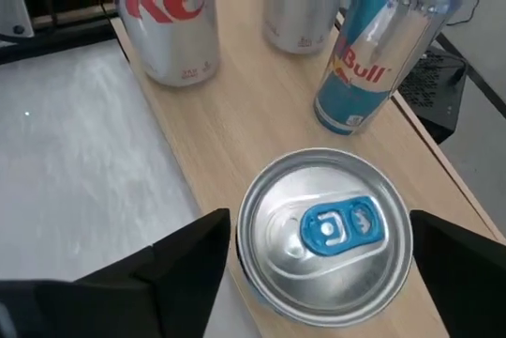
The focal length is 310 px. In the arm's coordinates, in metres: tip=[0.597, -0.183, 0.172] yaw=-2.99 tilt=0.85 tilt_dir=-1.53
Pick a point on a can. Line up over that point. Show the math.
Can: at (323, 233)
Going straight down, the gripper lands at: (319, 229)
Offset right in the picture ≈ 0.002 m
Offset up in the picture ≈ -0.001 m
Picture right, in the arm's axes = (cos(yaw), sin(yaw)) = (cos(-2.99), sin(-2.99)) = (-0.989, -0.151)
Picture up, in the arm's axes = (-sin(yaw), cos(yaw)) = (0.151, -0.989)
Move = offset right × picture right + offset up × picture up = 0.002 × (-0.989, -0.151) + (-0.001) × (0.151, -0.989) = (-0.002, 0.001) m
Target = tip + move = (0.597, -0.183) + (-0.002, 0.001) = (0.595, -0.182) m
Distance to move = √((-0.002)² + 0.001²) = 0.002 m
Lined up before the move (within 0.02 m)? 0.002 < 0.02, so yes
